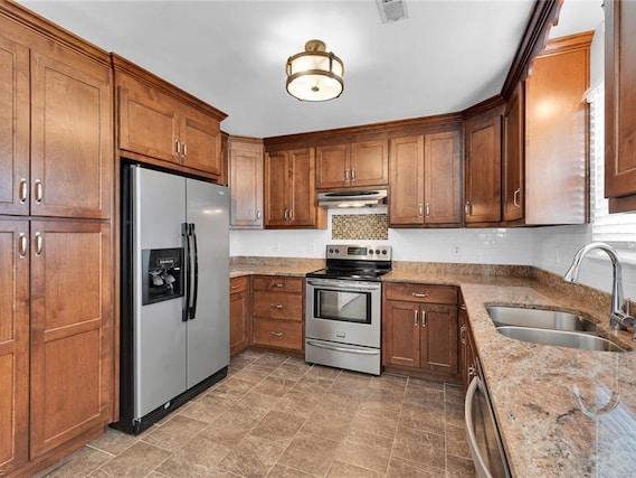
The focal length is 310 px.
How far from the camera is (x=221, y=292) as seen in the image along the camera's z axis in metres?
2.73

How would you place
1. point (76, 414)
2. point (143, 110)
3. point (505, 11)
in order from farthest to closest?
point (143, 110)
point (76, 414)
point (505, 11)

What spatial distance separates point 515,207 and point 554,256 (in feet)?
2.03

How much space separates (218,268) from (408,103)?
7.03 ft

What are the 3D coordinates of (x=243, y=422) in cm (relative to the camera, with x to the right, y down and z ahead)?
(-52, 128, 217)

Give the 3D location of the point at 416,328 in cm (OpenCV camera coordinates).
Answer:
(88, 80, 277)

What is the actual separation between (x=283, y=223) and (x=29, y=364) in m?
2.40

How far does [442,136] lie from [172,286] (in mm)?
2669

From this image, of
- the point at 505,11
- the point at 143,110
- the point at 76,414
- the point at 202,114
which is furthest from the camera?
the point at 202,114

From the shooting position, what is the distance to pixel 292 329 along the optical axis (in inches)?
127

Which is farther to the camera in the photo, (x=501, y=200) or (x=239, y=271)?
(x=239, y=271)

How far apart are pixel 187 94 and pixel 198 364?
6.93 feet

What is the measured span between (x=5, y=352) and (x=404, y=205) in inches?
117

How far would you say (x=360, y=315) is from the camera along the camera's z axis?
2944mm

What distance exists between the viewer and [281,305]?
10.7 feet

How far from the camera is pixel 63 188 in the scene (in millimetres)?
1742

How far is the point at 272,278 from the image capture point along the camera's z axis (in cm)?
329

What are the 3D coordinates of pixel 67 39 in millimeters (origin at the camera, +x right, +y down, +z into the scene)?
(-1380, -1096, 1738)

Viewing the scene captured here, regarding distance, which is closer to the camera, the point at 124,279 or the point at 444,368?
the point at 124,279

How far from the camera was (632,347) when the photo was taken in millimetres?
1096

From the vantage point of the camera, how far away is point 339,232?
143 inches

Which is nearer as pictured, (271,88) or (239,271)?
(271,88)

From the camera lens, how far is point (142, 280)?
202cm
